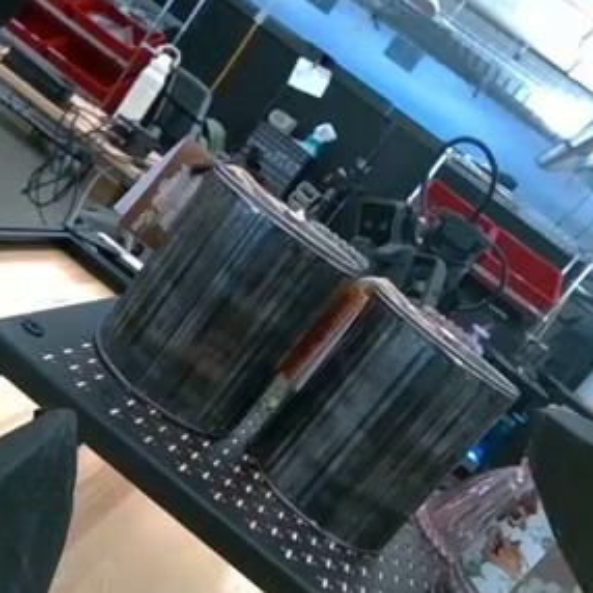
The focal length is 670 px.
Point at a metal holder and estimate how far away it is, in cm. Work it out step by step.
Position in the image: (249, 272)
Edge pixels: (152, 405), (287, 211)
Size in the image = √((287 − 152)² + (405 − 211)²) = 236 px
Real size ≈ 9.4 cm
Distance = focal length × real size / size in the image = 670 × 9.4 / 236 = 26.7 cm
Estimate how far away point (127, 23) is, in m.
3.80
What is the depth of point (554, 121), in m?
4.13
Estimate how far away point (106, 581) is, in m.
0.38
